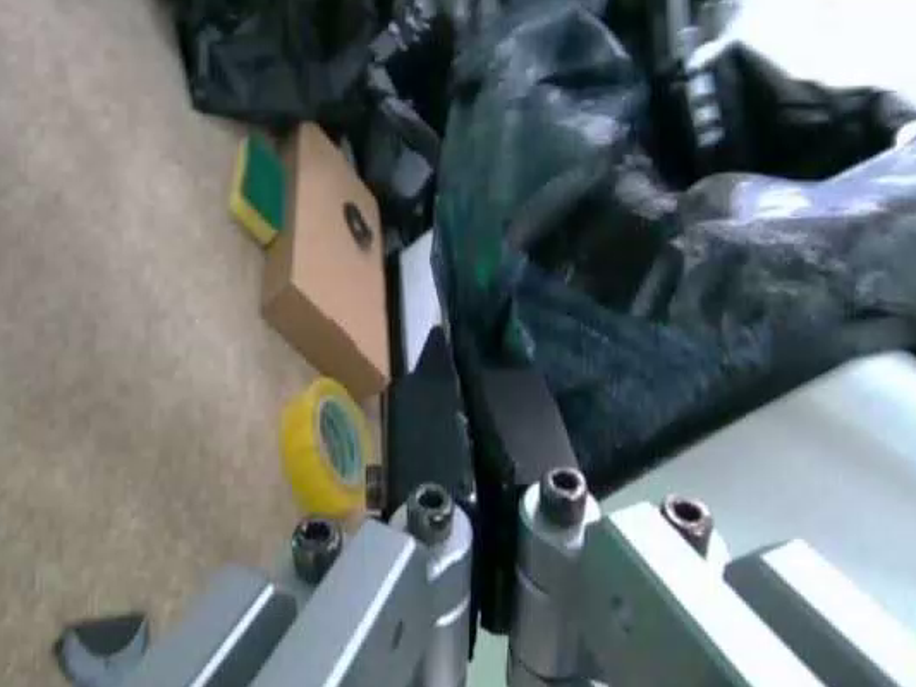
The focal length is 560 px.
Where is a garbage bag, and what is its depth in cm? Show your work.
Pixel: (274, 11)
Edges: (177, 29), (377, 29)
Span in pixels = 377 − 177 = 200 px
True span ≈ 29.2 cm
Depth = focal length × true span ÷ span in pixels = 560 × 29.2 ÷ 200 = 81.8 cm
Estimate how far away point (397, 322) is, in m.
0.92
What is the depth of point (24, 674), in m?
0.35
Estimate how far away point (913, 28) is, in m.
0.59
